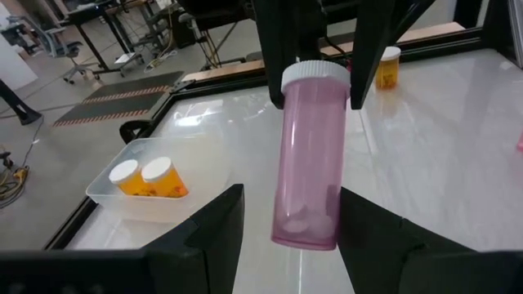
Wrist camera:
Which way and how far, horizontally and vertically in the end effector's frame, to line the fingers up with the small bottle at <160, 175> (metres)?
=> 0.155 left and 0.105 down
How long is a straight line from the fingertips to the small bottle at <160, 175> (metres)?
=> 0.303
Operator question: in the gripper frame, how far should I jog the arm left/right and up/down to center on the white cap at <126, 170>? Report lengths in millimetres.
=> 219 left and 110 down
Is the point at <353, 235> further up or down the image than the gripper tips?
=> down
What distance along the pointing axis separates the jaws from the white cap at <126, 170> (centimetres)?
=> 26.7
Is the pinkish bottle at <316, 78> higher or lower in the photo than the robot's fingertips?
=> higher
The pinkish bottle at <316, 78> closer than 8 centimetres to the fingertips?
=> yep
